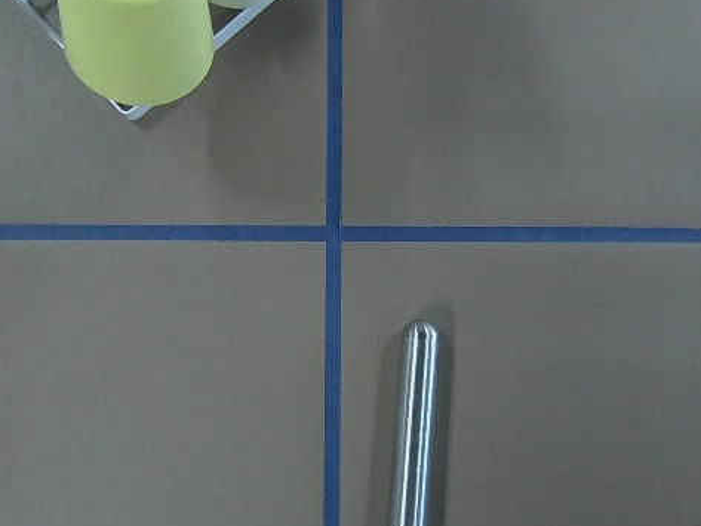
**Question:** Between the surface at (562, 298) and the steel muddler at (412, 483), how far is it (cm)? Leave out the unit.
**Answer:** 14.8

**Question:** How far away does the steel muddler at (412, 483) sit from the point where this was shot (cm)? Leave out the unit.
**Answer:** 40.5

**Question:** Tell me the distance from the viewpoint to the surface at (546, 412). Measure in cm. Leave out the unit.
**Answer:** 42.4

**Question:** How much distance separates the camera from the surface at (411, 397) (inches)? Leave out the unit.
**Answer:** 16.2

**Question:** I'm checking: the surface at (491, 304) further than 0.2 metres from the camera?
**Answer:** Yep.

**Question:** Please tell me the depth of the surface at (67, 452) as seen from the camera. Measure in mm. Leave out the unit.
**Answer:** 427

